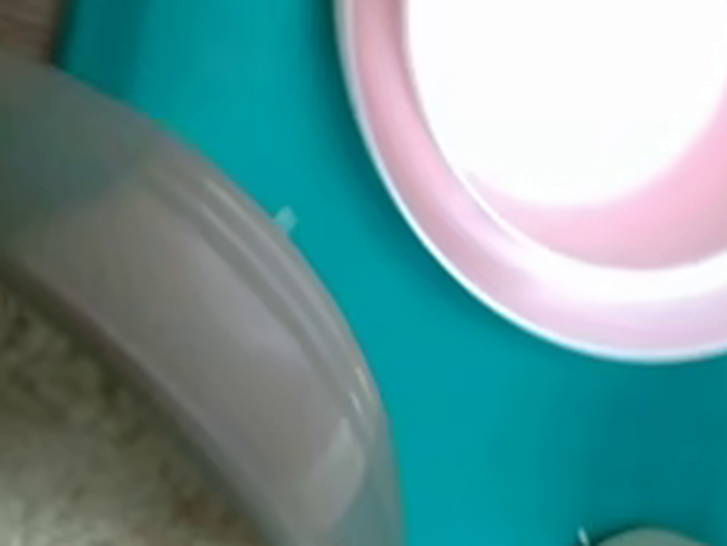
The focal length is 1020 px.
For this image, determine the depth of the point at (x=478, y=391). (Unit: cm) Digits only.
28
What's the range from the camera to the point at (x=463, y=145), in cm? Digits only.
26
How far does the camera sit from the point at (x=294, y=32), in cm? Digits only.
25
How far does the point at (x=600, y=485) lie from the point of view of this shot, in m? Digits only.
0.30
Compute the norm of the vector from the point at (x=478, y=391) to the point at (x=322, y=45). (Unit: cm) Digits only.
10
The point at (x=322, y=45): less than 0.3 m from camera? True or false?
true
